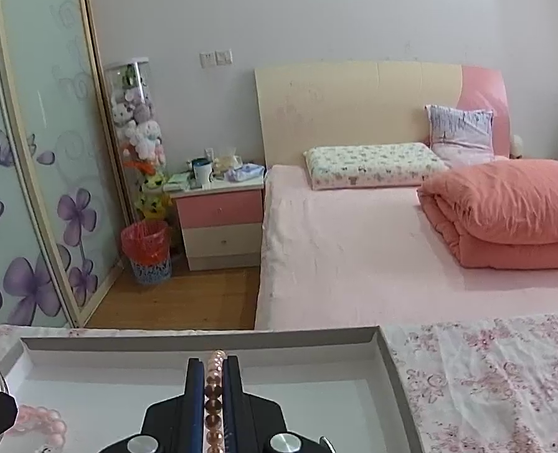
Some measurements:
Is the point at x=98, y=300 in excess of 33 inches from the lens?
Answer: yes
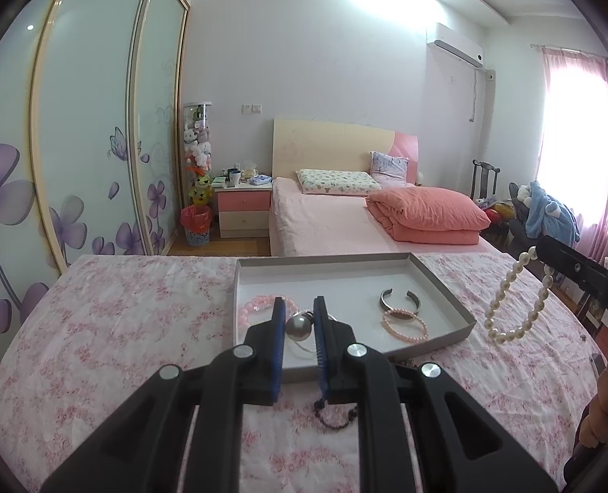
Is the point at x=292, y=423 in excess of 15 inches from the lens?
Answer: no
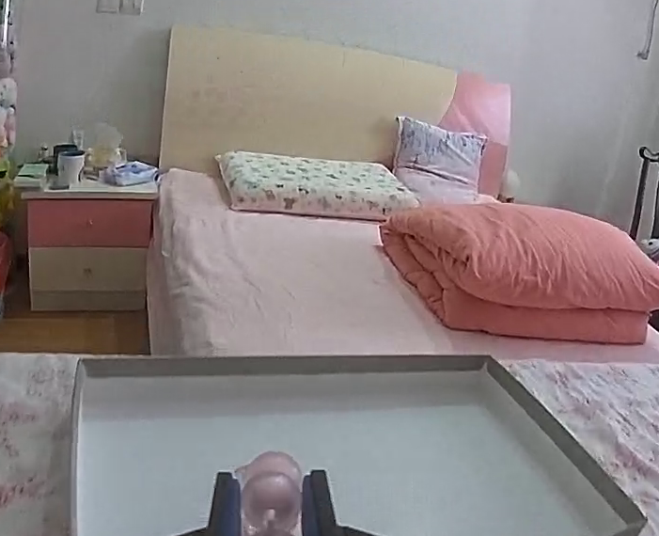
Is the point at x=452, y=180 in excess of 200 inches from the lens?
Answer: no
